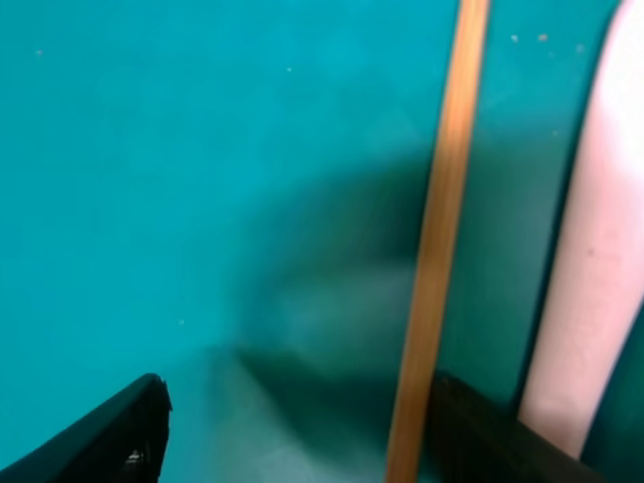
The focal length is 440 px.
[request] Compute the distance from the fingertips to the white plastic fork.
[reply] about 8.0 cm
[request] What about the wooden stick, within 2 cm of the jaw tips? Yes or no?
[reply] no
